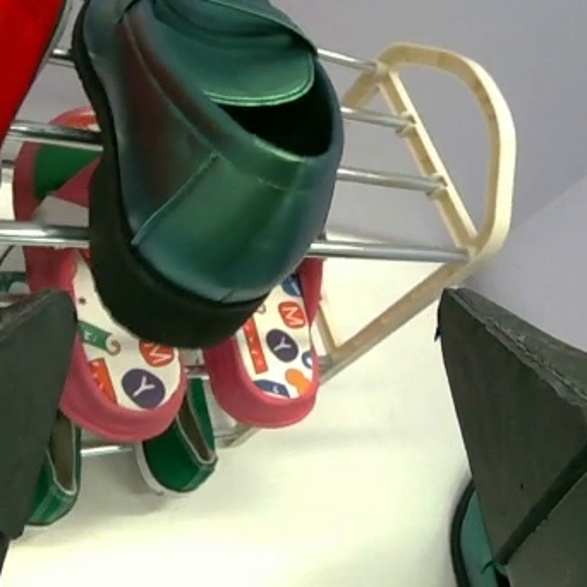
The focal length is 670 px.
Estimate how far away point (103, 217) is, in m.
0.271
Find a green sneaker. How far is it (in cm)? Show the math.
Position in the image: (179, 457)
Edges: (151, 487), (211, 416)
Size in pixels = sqrt((211 - 151)**2 + (487 - 416)**2) = 93 px
True size ~ 7.5 cm
Depth = focal length * true size / size in pixels = 670 * 7.5 / 93 = 54.0 cm
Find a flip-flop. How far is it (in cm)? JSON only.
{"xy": [266, 375], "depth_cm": 45.2}
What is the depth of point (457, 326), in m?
0.134
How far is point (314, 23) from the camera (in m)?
0.627
